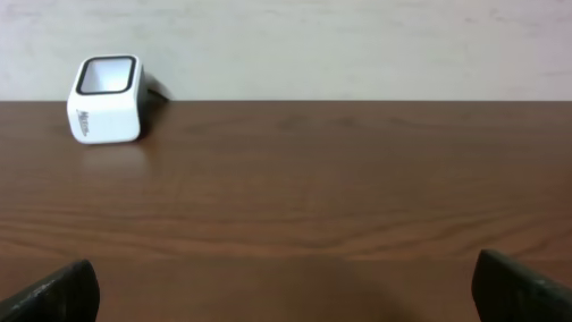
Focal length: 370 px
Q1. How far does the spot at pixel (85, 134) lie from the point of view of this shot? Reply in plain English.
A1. It's about 470 mm away.

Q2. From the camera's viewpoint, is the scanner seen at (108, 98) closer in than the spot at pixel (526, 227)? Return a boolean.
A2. false

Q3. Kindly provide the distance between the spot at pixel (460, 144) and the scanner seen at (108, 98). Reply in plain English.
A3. I'd say 453 mm.

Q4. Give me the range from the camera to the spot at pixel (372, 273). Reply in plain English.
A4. Estimated at 301 mm.

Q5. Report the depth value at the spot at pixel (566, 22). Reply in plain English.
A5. 541 mm or so.

